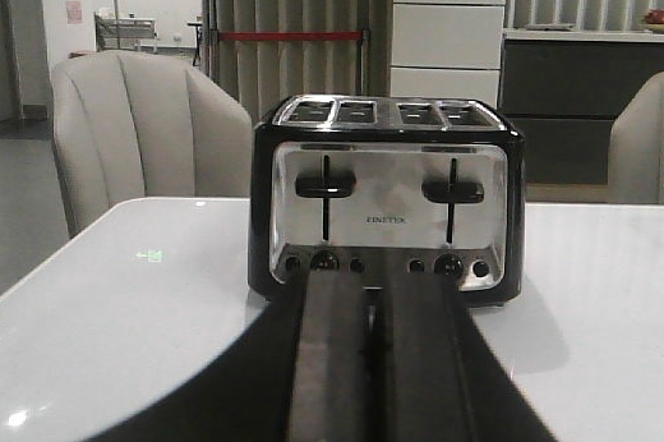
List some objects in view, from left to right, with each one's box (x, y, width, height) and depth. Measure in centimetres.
- beige chair: [52, 51, 200, 185]; 153.1 cm
- black silver toaster: [248, 95, 276, 209]; 55.9 cm

